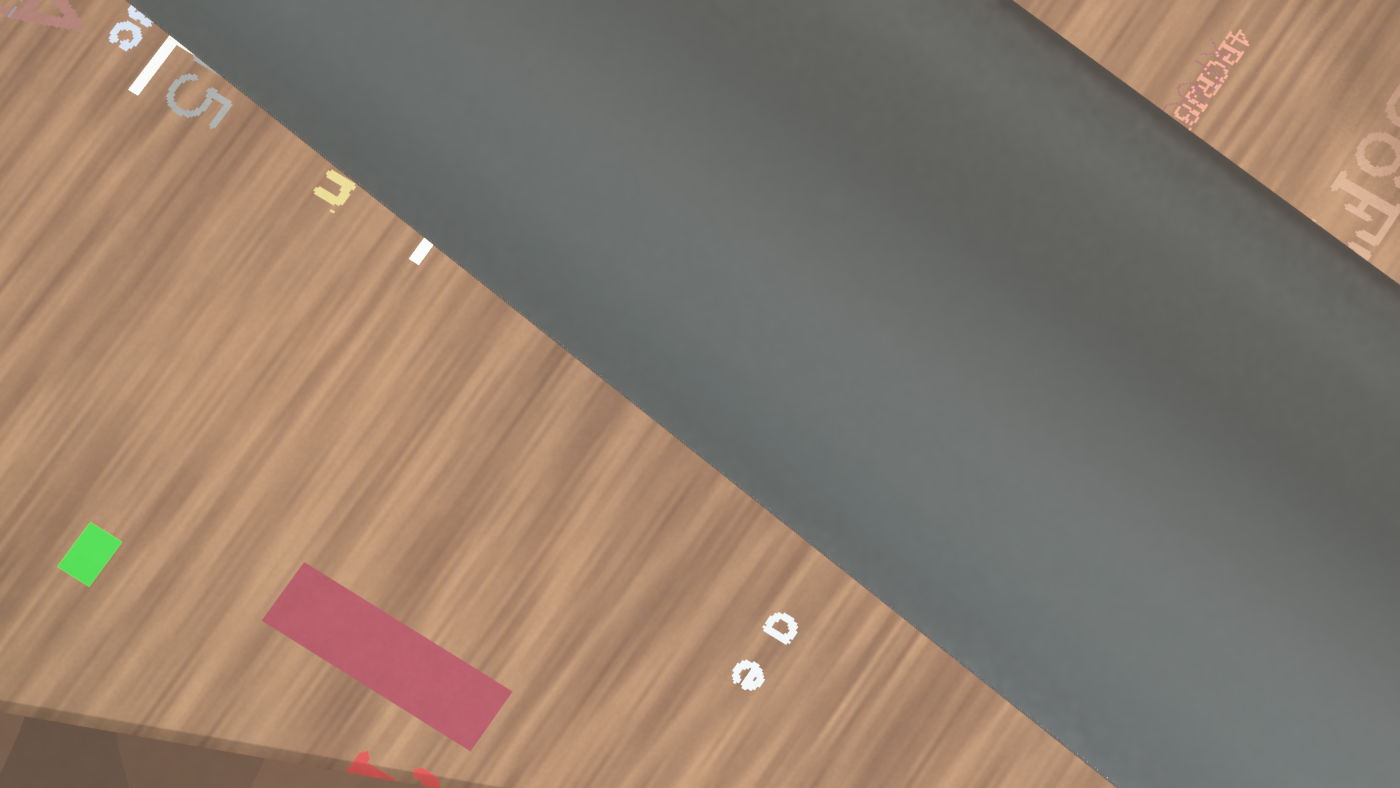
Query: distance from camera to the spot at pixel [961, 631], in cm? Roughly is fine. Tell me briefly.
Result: Roughly 68 centimeters.
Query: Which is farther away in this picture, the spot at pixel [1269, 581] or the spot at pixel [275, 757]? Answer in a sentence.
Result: The spot at pixel [275, 757] is deeper.
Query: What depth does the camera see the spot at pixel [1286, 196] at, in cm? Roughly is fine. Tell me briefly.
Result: Roughly 103 centimeters.
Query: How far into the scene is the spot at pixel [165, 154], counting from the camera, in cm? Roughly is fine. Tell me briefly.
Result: 104 centimeters, roughly.
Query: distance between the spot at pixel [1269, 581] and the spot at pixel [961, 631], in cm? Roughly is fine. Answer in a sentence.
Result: My estimate is 5 centimeters.
